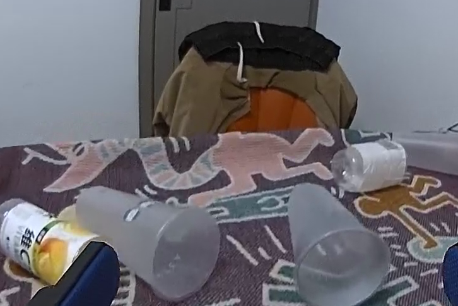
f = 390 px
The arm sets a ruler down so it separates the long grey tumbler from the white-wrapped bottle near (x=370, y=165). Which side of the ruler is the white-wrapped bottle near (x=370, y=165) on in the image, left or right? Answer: left
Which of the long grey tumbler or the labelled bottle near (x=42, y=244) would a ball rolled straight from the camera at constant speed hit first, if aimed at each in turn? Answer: the labelled bottle
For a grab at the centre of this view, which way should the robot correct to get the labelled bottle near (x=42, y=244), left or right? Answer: left
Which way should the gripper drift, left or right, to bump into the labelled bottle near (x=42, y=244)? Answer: left
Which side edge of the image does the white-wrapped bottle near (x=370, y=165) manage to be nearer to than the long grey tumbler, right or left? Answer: left
